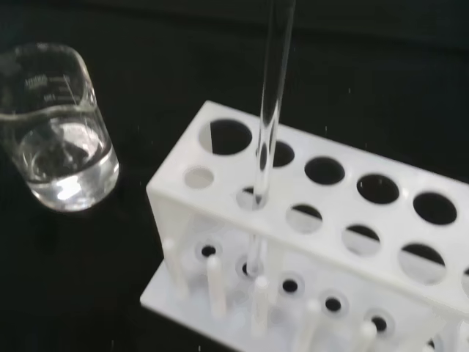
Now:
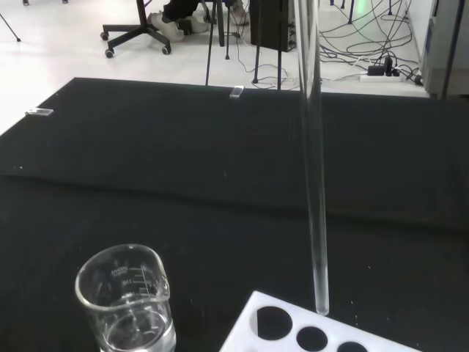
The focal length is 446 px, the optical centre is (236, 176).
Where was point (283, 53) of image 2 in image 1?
out of view
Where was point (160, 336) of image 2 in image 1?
[96, 161]
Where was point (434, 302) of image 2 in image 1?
[416, 125]
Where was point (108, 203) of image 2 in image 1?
[34, 16]
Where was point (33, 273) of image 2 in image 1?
out of view
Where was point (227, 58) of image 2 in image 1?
out of view
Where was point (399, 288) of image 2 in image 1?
[379, 111]
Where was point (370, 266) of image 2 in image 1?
[348, 88]
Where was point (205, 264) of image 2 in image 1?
[154, 87]
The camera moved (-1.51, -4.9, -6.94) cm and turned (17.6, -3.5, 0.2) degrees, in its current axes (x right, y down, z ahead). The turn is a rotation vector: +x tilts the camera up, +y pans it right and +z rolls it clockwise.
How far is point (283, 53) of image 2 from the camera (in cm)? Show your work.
Match in image 1: out of view, so can't triangulate
Estimated depth ≈ 292.9 cm
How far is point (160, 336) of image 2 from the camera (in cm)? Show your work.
Match in image 1: (96, 161)
Lens distortion: small
With the camera's turn undone = (96, 161) rotated by (-17.6, 3.5, -0.2) degrees = (121, 301)
Shift in x = 121 - 160 = -39 px
Pixels from centre = 121 - 236 = -115 px
Depth = (focal length · move right - pixels from centre · move ahead) / shift = (446 · (-1.51) - (-115) · (-6.94)) / (-39) = (-673.46 - 798.1) / (-39) = -1471.56 / (-39) = 37.7 cm
